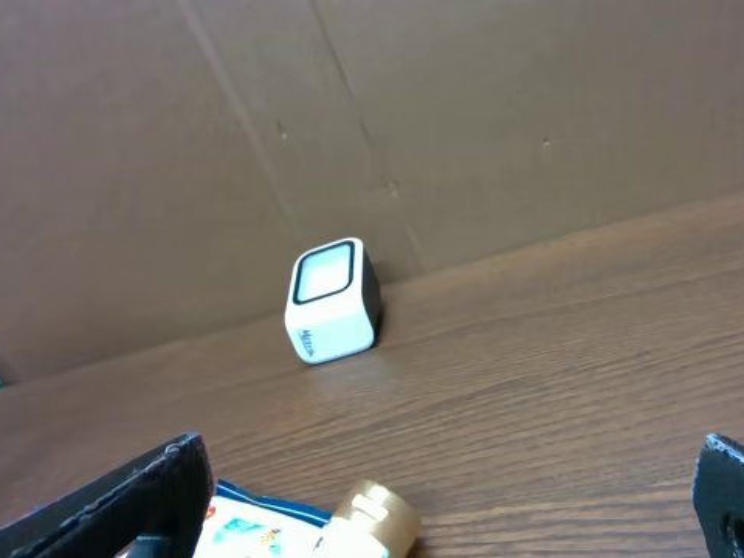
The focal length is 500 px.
Question: Check whether the scanner lies right of the TCP. True or false?
Answer: false

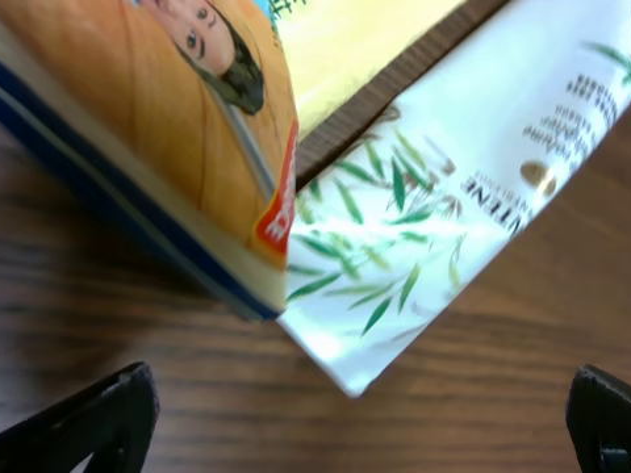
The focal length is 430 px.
Question: Check whether the white tube at 471,209 lies right of the TCP. True or false?
Answer: true

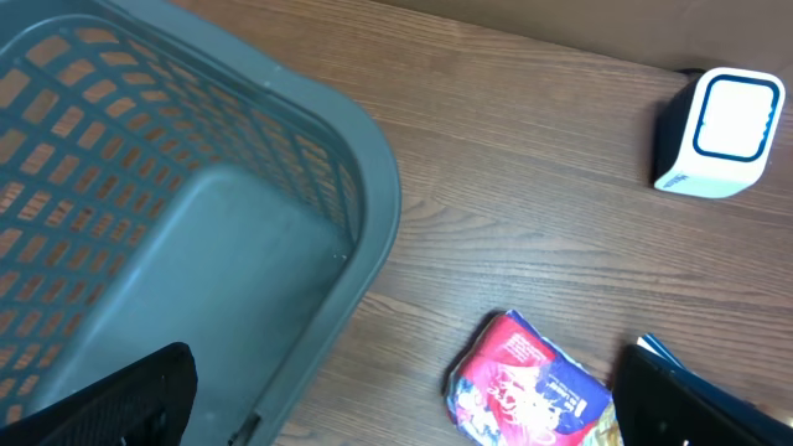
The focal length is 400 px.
Question: Check whether the red packet lies right of the TCP. True or false?
Answer: true

